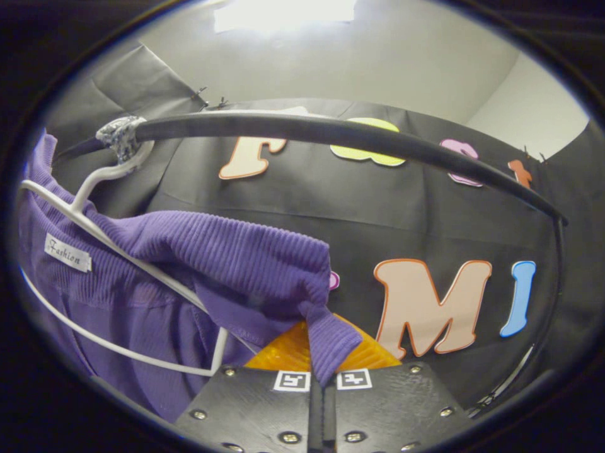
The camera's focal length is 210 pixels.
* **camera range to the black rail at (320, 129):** 4 inches
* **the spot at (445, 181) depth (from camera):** 19 inches
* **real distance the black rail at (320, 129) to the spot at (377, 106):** 33 inches
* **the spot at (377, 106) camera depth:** 26 inches
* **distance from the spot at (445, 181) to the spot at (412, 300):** 16 inches
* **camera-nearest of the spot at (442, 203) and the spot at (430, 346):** The spot at (430, 346)
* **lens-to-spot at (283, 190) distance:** 20 inches
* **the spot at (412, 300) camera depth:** 14 inches
